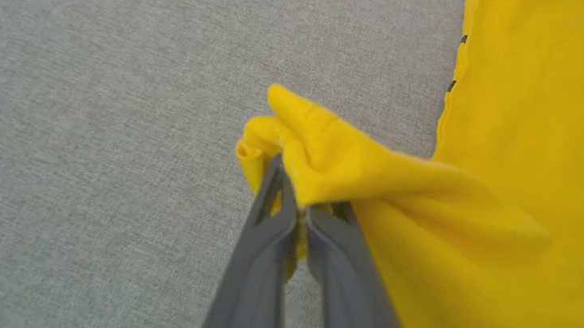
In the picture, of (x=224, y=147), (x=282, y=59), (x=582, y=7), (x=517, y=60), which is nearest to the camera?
(x=224, y=147)

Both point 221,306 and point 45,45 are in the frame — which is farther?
point 45,45

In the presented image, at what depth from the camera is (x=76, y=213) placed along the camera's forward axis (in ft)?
0.53

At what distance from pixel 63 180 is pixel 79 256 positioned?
31 mm

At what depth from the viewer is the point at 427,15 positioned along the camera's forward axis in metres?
0.24

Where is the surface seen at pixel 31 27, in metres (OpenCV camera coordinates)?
(-0.127, -0.066, 0.190)

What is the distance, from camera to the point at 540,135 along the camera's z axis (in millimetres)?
205

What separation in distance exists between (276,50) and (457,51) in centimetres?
11.1

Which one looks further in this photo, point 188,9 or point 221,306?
point 188,9

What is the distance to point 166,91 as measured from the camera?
185 millimetres

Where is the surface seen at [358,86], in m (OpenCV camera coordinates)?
(0.034, -0.040, 0.201)

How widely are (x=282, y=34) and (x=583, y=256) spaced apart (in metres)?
0.18

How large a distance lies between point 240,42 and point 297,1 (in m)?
0.05

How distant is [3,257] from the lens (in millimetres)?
153

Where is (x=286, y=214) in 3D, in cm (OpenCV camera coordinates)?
(-0.1, 1.0, 8.2)

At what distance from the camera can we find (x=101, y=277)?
0.15 m

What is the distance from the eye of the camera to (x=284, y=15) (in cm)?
21.7

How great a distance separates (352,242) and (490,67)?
19.5cm

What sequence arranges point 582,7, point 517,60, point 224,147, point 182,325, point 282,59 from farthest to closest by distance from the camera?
point 582,7 > point 517,60 > point 282,59 > point 224,147 > point 182,325

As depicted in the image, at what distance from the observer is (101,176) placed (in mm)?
167

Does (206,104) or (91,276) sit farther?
(206,104)

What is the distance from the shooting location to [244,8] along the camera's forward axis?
0.705 ft

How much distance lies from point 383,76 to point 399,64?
0.01 meters
